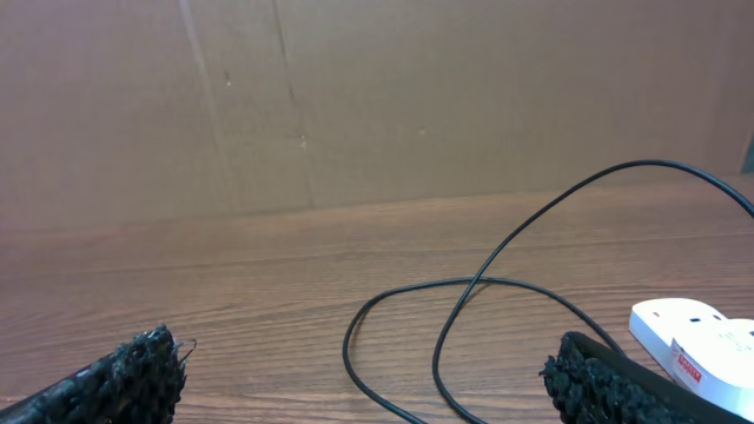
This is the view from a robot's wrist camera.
Query: you're the gripper. is the white adapter at pixel (698, 342) less than 16 centimeters from your fingertips? True or false?
Result: False
